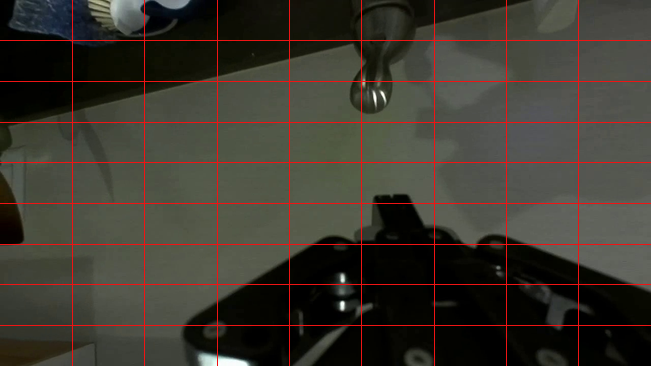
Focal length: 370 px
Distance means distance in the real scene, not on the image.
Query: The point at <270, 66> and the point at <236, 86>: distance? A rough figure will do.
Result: It comes to 0.05 metres.
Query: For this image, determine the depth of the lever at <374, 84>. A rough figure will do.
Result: Roughly 0.27 metres from the viewpoint.
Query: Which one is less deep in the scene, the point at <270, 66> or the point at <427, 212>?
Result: The point at <427, 212>, by the look of it.
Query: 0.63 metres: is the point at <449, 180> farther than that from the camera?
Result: no
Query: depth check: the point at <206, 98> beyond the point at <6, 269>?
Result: no
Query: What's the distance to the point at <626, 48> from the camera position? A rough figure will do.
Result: 0.33 metres from the camera.
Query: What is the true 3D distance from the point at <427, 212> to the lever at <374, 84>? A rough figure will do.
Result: I get 0.16 metres.
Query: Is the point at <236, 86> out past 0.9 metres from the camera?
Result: no
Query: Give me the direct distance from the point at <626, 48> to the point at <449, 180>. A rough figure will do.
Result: About 0.19 metres.
